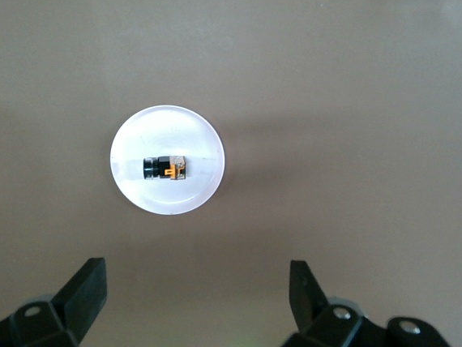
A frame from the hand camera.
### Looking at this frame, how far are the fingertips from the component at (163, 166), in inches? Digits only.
13.5

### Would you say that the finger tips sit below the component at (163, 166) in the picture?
yes

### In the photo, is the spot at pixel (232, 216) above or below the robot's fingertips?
above

